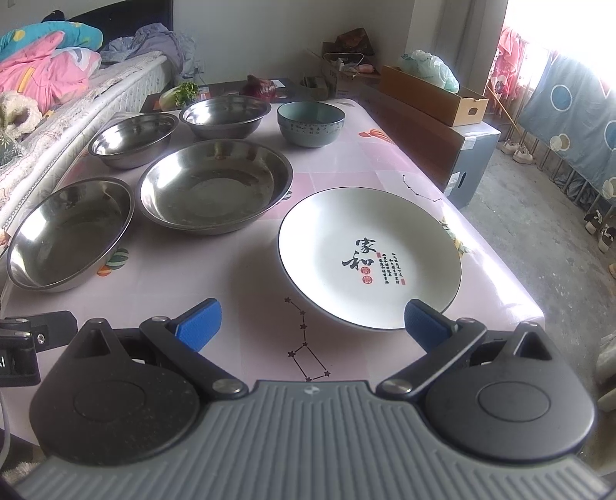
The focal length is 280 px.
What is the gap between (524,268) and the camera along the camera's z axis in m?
1.01

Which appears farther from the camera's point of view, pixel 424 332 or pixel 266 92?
pixel 266 92

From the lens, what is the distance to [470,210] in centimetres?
126.2

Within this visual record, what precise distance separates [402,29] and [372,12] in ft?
1.19

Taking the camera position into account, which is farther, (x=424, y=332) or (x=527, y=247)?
(x=527, y=247)

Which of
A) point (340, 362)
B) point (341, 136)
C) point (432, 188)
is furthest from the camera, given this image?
point (341, 136)

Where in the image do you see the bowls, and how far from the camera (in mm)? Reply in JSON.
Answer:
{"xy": [309, 124], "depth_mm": 423}

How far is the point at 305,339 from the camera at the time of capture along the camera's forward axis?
0.768 feet

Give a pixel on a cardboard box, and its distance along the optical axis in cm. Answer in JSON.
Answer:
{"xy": [432, 93], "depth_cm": 90.7}

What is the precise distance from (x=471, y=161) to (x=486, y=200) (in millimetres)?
478

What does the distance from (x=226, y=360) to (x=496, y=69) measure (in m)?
2.88

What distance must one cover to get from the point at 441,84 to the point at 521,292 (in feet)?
3.27

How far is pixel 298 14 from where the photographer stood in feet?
5.04

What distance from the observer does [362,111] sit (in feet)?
2.25

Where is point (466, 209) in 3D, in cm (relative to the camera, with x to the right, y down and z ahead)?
(75.6, -12.4, 127.0)

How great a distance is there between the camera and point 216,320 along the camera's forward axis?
0.376 feet

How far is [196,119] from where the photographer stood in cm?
49.0

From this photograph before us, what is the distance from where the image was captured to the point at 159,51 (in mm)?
1148

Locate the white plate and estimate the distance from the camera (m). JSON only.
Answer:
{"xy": [370, 258], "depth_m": 0.296}

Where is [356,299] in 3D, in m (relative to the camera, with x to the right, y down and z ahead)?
(0.041, 0.059, 0.258)
